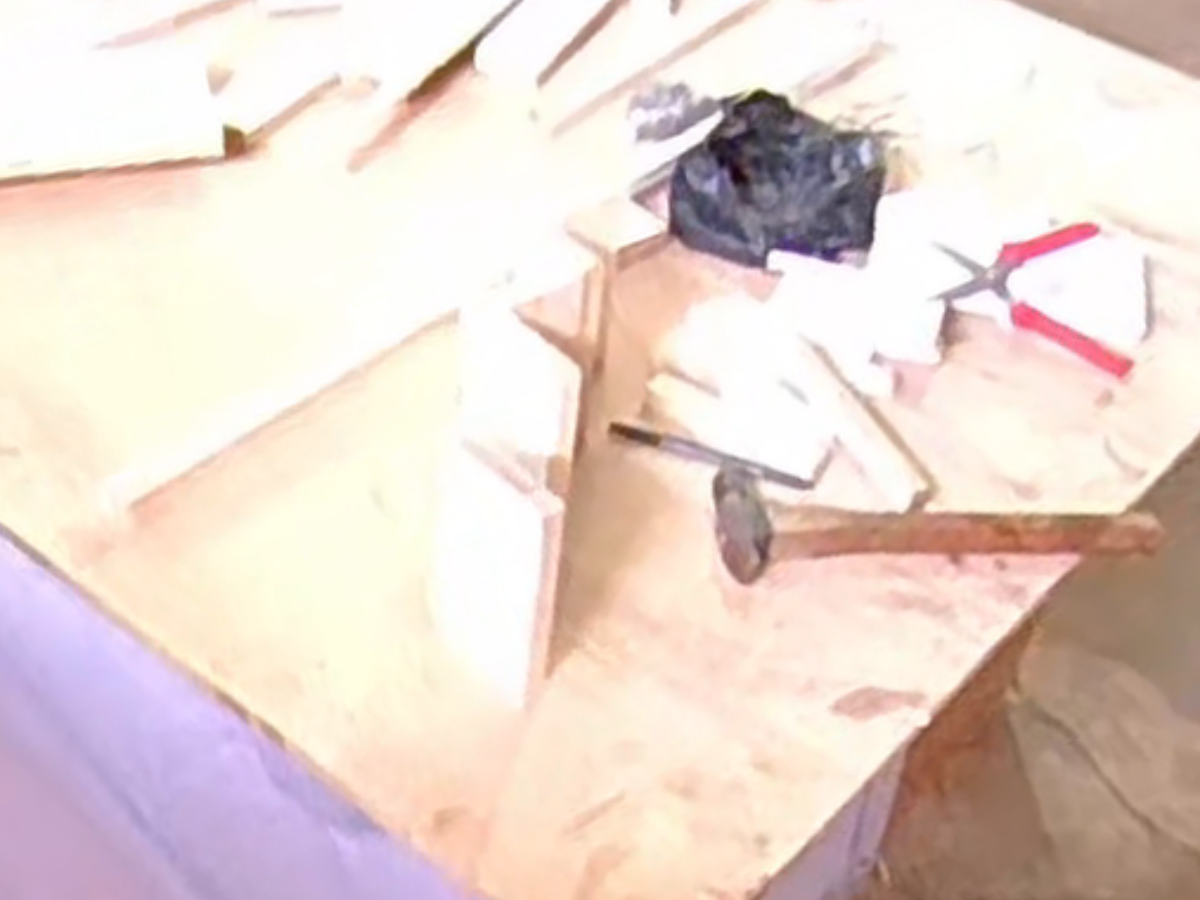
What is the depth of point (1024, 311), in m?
1.39
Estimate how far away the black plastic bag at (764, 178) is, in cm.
144.9
